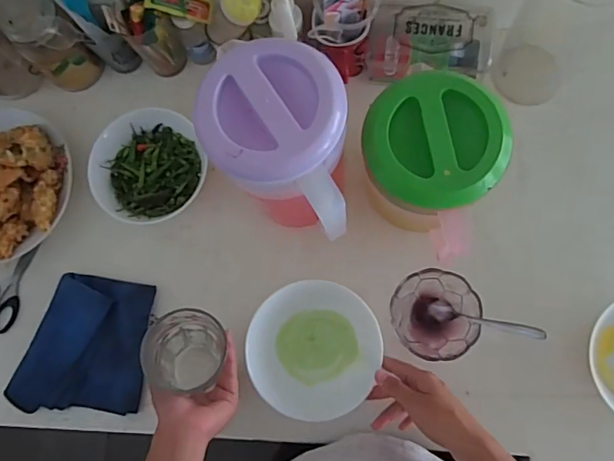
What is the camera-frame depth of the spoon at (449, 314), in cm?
53.7
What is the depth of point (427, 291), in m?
0.537
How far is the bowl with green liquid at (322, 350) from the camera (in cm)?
55.9
